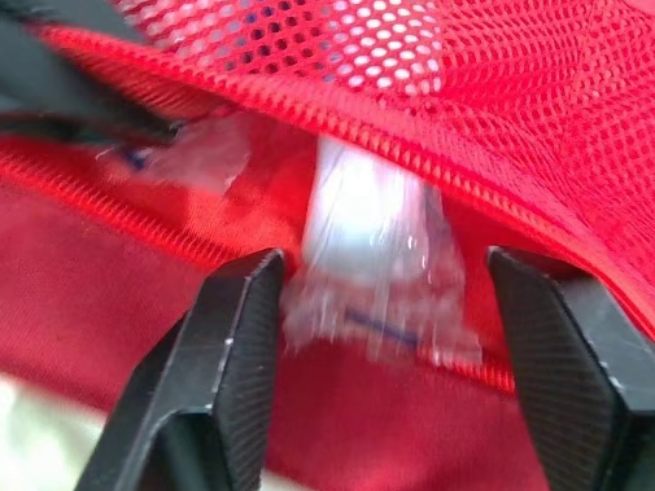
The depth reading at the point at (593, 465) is 6.3 centimeters.
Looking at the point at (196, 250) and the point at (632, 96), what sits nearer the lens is the point at (196, 250).
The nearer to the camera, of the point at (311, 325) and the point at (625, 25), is the point at (311, 325).
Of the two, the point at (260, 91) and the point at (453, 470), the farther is the point at (453, 470).
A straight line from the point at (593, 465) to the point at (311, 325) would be 5.6 centimeters long.
